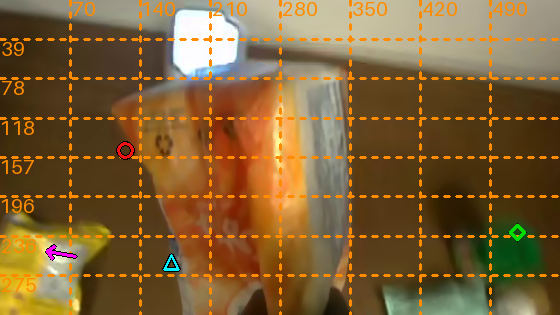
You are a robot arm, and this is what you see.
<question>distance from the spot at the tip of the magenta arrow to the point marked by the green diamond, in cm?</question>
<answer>approx 55.7 centimeters</answer>
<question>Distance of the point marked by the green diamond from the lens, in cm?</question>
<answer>About 40.7 centimeters.</answer>
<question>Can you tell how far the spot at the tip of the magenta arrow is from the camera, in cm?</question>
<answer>About 45.0 centimeters from the camera.</answer>
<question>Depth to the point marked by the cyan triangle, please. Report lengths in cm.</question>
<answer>Somewhere near 46.9 centimeters.</answer>
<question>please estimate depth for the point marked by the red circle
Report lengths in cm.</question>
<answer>That's 52.5 centimeters.</answer>
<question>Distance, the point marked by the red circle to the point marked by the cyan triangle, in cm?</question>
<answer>Looks like 17.2 centimeters.</answer>
